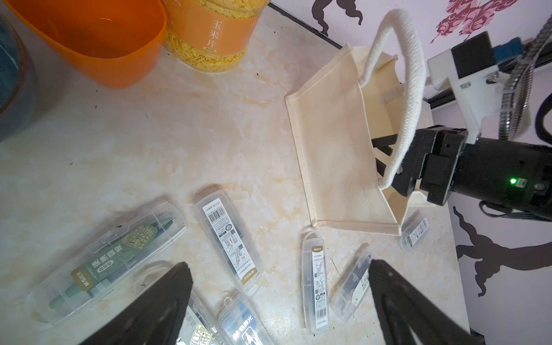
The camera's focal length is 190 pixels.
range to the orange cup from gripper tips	33.6 cm
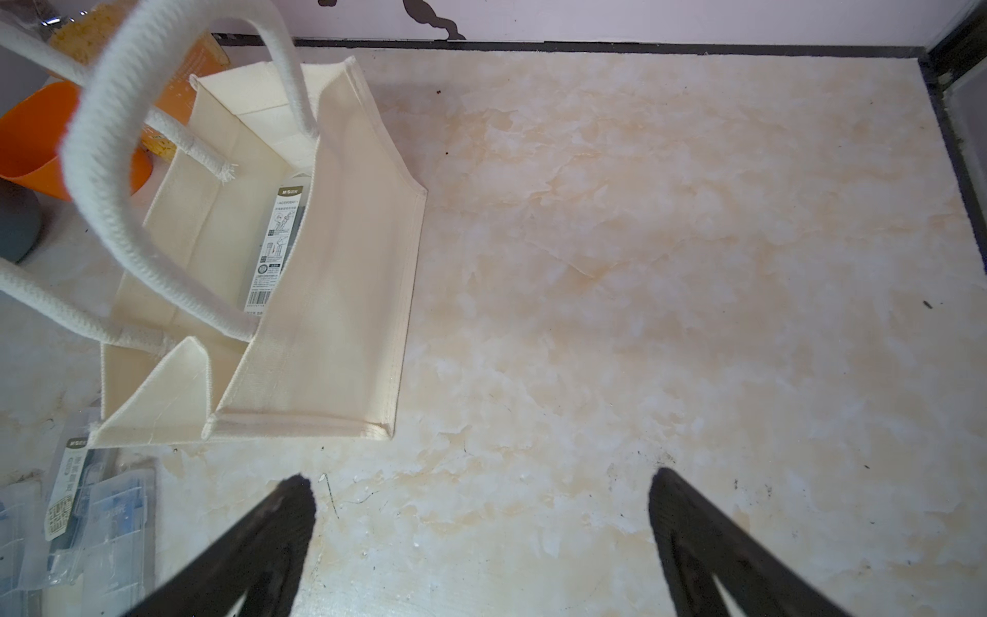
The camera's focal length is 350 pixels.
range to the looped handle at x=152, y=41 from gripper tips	14.2 cm
